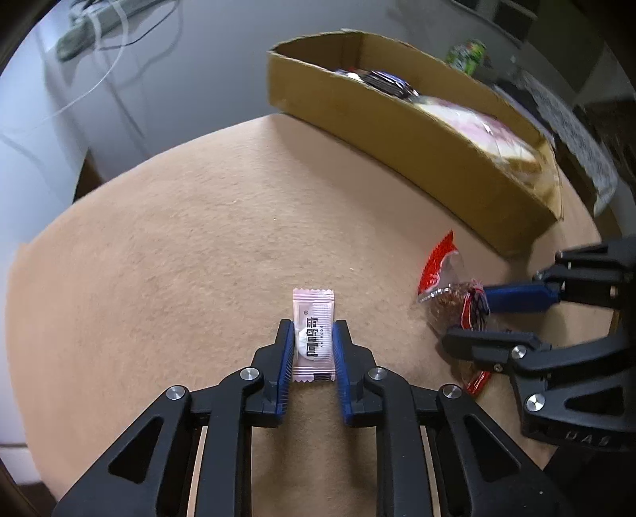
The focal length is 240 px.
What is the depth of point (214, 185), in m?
0.158
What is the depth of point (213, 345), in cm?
11.9
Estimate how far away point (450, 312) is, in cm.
11.0
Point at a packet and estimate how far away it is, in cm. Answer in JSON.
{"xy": [312, 304], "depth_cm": 12.4}
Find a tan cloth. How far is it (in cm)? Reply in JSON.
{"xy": [159, 282], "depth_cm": 12.9}
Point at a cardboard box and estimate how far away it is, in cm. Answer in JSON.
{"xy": [381, 124], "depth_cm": 13.8}
